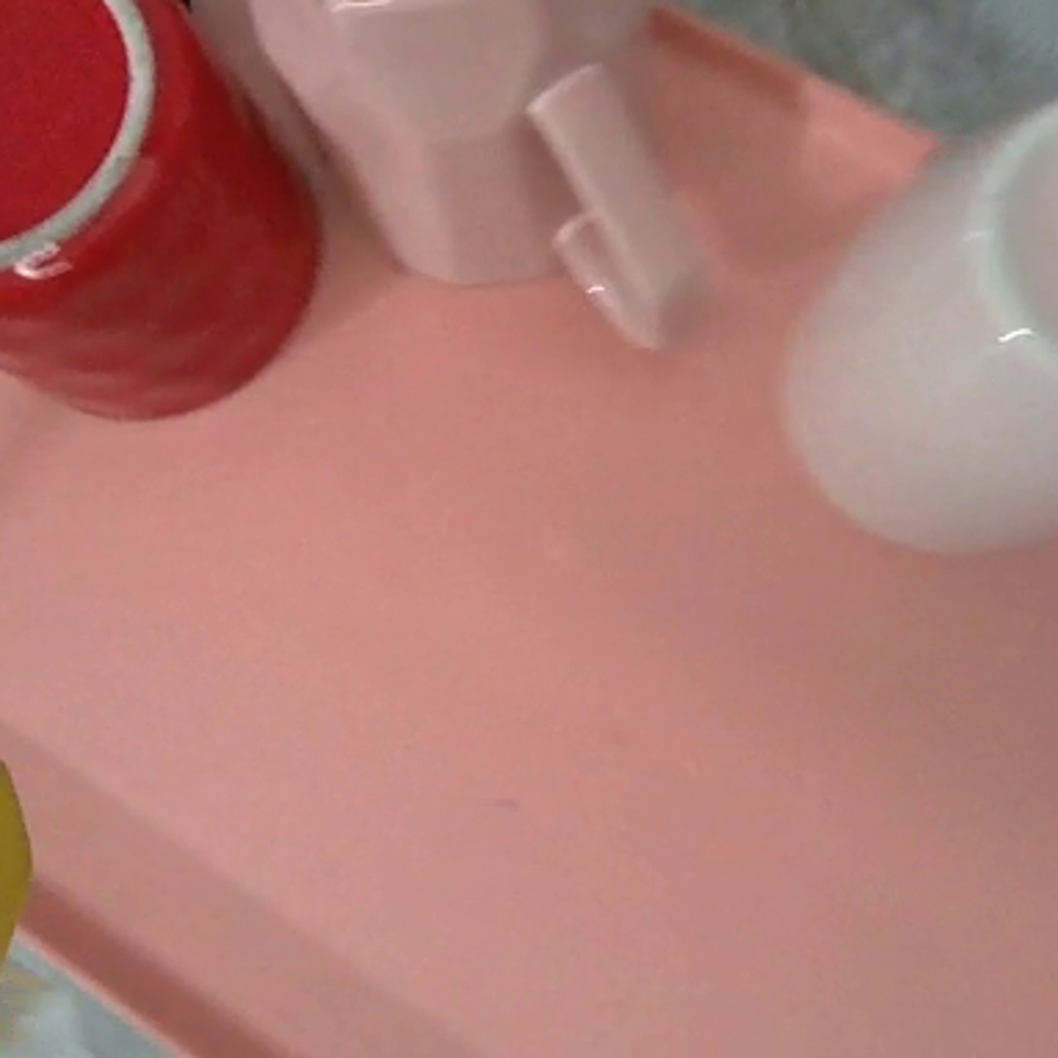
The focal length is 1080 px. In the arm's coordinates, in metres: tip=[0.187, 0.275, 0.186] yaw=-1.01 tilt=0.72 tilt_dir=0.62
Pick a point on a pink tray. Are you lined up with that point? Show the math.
Pink tray: pixel (490, 672)
Where the gripper would land if lowered straight down: (595, 739)
Offset right in the picture ≈ -0.025 m
Offset up in the picture ≈ 0.015 m
Picture right, in the arm's axes = (cos(yaw), sin(yaw)) = (cos(-1.01), sin(-1.01)) = (0.532, -0.847)
Picture up, in the arm's axes = (-sin(yaw), cos(yaw)) = (0.847, 0.532)
Move = offset right × picture right + offset up × picture up = -0.025 × (0.532, -0.847) + 0.015 × (0.847, 0.532) = (-0.001, 0.029) m
Target = tip + move = (0.187, 0.275) + (-0.001, 0.029) = (0.186, 0.304) m
Distance to move = √((-0.001)² + 0.029²) = 0.029 m
Lined up (within 0.02 m)? 0.029 ≥ 0.02, so no
